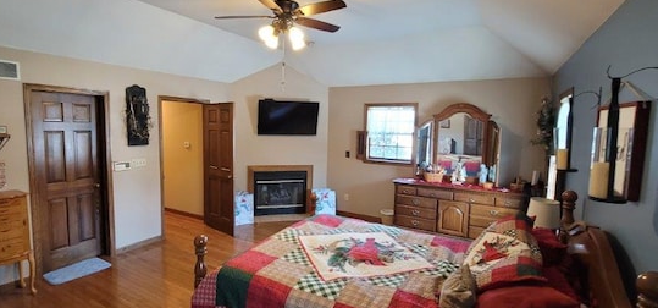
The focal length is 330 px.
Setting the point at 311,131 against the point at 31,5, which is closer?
the point at 31,5

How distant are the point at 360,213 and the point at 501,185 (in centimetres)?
216

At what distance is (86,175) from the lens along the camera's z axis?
364cm

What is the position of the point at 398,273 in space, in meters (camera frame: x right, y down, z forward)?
(0.42, 0.73, 2.04)

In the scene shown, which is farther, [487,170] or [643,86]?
[487,170]

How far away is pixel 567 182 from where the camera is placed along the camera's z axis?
293cm

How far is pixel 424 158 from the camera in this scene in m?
5.02

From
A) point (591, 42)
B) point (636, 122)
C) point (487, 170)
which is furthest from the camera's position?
point (487, 170)

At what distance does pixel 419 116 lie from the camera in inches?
199

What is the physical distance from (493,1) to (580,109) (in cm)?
104

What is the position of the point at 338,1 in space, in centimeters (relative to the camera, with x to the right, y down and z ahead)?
(6, -105, 228)

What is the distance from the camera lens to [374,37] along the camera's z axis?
4.12 m

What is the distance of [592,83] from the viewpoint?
91.8 inches

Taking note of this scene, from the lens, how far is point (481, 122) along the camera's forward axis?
459cm

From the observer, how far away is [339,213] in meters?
5.83

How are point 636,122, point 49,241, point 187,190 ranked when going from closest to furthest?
point 636,122 < point 49,241 < point 187,190

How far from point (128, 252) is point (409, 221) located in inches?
147

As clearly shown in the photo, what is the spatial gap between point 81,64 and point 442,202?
4.64 metres

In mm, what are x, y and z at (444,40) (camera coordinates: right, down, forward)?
(1366, -1345, 4028)

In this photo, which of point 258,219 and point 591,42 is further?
point 258,219

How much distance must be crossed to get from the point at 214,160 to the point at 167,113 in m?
1.46

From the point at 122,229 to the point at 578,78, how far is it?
4.94 meters

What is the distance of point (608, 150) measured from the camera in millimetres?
1491
